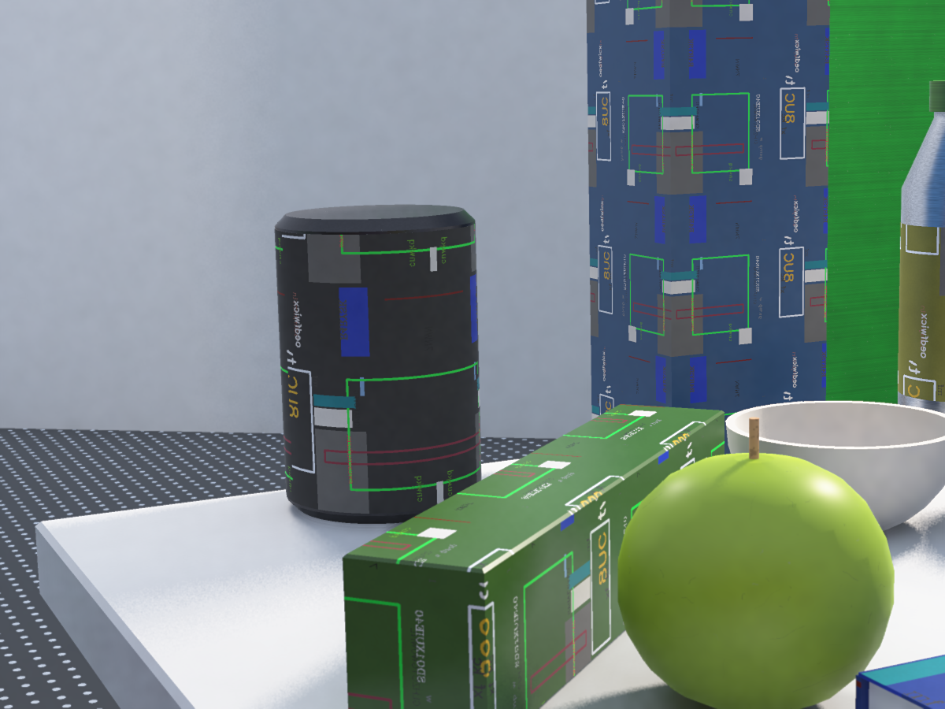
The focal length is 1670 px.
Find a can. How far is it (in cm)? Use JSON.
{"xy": [378, 359], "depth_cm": 58.8}
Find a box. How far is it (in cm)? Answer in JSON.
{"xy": [512, 569], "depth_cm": 40.1}
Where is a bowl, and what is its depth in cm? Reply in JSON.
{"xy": [865, 469], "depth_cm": 54.6}
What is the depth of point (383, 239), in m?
0.581
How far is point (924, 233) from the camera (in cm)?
71.5
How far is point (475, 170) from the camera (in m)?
3.894
